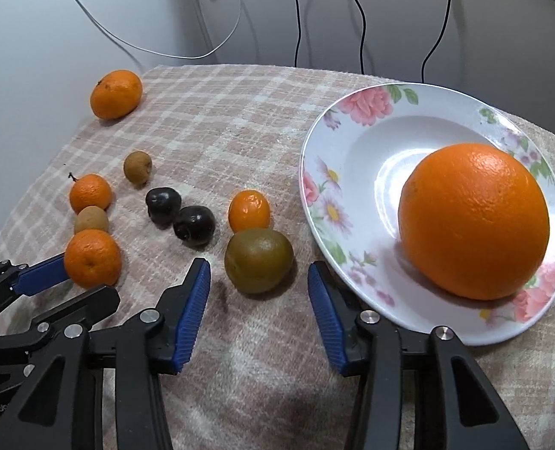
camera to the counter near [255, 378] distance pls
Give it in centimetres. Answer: 10.5 centimetres.
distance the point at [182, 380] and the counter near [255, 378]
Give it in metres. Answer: 0.036 metres.
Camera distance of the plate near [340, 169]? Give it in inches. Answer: 5.5 inches.
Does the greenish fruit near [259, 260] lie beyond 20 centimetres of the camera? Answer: No.
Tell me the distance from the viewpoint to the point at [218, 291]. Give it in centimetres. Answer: 13.2 centimetres.
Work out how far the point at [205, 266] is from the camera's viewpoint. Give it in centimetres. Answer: 11.2 centimetres.
